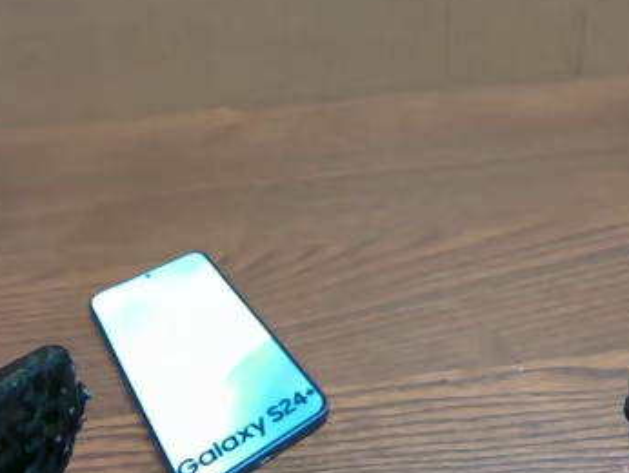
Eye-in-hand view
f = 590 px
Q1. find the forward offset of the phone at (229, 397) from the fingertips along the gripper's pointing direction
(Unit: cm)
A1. 13.9 cm forward.

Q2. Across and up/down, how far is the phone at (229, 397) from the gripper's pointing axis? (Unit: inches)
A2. You'd move 2.6 in left and 6.1 in down.

